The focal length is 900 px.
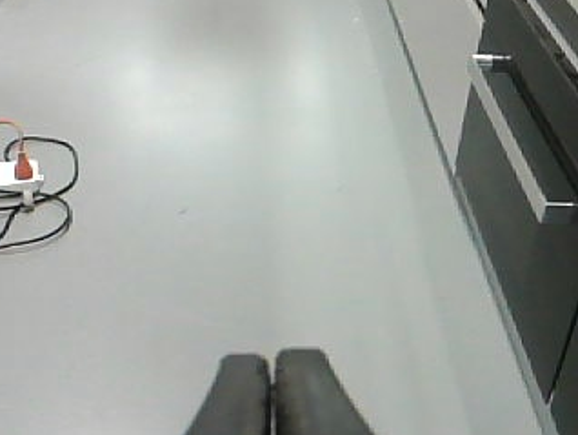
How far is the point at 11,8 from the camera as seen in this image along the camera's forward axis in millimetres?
2499

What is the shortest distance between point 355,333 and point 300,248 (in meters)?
0.242

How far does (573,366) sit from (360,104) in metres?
1.123

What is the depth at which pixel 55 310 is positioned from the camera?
147.2cm

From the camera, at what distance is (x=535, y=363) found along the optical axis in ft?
4.296

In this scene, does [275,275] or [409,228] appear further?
[409,228]

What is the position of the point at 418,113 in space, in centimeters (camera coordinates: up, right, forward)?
(24.7, 31.0, 214.2)

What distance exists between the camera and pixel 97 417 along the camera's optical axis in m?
1.295

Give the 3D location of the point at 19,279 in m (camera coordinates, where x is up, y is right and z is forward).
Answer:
(-0.106, -0.461, 1.532)

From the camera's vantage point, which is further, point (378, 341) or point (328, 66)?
point (328, 66)

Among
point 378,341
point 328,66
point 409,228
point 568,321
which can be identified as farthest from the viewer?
point 328,66

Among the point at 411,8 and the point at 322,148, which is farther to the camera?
the point at 411,8

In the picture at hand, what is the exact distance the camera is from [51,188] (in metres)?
1.769

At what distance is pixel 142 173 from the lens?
72.33 inches

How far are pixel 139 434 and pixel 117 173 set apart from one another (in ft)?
2.271

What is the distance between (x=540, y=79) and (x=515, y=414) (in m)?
0.496

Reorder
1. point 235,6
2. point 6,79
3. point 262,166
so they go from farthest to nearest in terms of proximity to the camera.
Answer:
point 235,6
point 6,79
point 262,166

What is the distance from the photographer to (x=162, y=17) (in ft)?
8.270

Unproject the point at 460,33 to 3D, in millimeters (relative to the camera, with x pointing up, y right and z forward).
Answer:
(356, 332, 1736)

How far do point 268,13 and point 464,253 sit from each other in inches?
46.32

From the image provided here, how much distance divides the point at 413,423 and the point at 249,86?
1101mm

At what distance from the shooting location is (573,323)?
1.158 m

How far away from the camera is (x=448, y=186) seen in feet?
6.169
